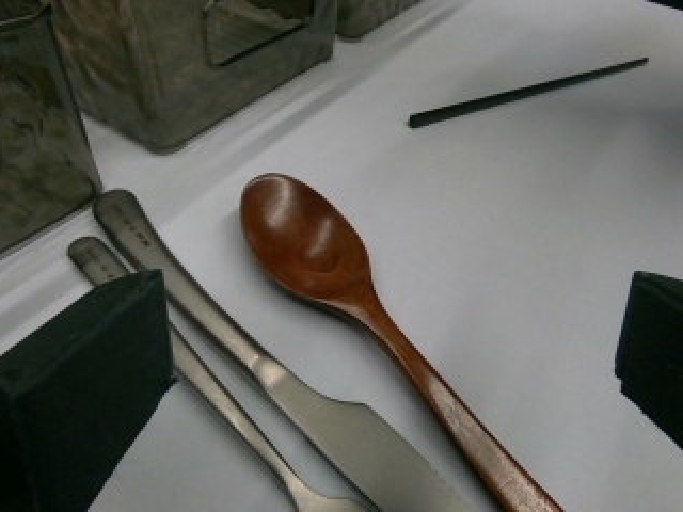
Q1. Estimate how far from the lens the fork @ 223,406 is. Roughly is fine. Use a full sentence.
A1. The camera's distance to the fork @ 223,406 comes out to 14 cm.

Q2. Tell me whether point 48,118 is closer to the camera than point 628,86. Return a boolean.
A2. True

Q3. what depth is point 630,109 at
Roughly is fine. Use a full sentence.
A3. The distance between the lens and point 630,109 is 31 cm.

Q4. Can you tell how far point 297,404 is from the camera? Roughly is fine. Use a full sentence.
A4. Point 297,404 is at a depth of 15 cm.

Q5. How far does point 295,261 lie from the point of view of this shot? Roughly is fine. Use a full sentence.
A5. Point 295,261 appears at a camera distance of 18 cm.

